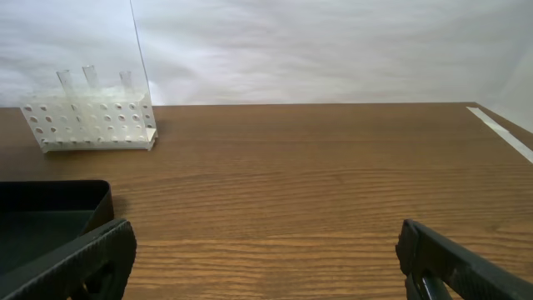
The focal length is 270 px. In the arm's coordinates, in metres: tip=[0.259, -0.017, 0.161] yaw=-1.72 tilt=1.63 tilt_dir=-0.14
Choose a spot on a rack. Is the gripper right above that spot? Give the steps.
Rack: pixel (90, 124)
Spot straight below the gripper: below the image
Offset right in the image ~ -0.299 m
Offset up in the image ~ 0.300 m
Image right, in the arm's axes = (cos(yaw), sin(yaw)) = (cos(-1.72), sin(-1.72)) = (-0.149, -0.989)
Image up, in the arm's axes = (-sin(yaw), cos(yaw)) = (0.989, -0.149)
Move = offset right * image right + offset up * image up = -0.299 * (-0.149, -0.989) + 0.300 * (0.989, -0.149) = (0.341, 0.251) m
New position = tip + move = (0.259, -0.017) + (0.341, 0.251) = (0.600, 0.234) m
Length of the move = sqrt(0.341**2 + 0.251**2) = 0.423 m
Lined up (within 0.02 m)? 0.423 >= 0.02, so no
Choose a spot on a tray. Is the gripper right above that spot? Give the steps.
Tray: pixel (50, 212)
Spot straight below the gripper: below the image
Offset right in the image ~ -0.272 m
Offset up in the image ~ 0.156 m
Image right, in the arm's axes = (cos(yaw), sin(yaw)) = (cos(-1.72), sin(-1.72)) = (-0.149, -0.989)
Image up, in the arm's axes = (-sin(yaw), cos(yaw)) = (0.989, -0.149)
Move = offset right * image right + offset up * image up = -0.272 * (-0.149, -0.989) + 0.156 * (0.989, -0.149) = (0.195, 0.246) m
New position = tip + move = (0.259, -0.017) + (0.195, 0.246) = (0.454, 0.229) m
Length of the move = sqrt(0.195**2 + 0.246**2) = 0.314 m
Lined up (within 0.02 m)? 0.314 >= 0.02, so no
